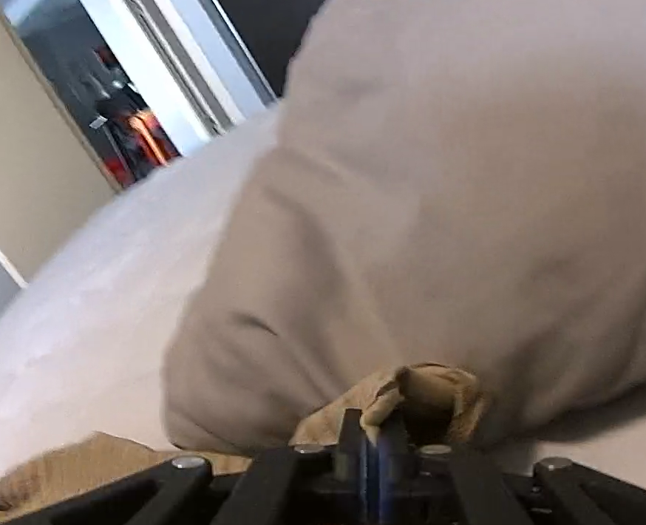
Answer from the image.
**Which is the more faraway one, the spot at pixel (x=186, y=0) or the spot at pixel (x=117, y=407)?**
spot at pixel (x=186, y=0)

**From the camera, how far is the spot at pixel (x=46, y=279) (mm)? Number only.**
1034

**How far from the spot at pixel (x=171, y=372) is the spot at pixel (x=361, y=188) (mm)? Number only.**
143

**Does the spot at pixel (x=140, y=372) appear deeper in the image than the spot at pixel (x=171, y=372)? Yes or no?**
yes

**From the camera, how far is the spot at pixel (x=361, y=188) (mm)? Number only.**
259

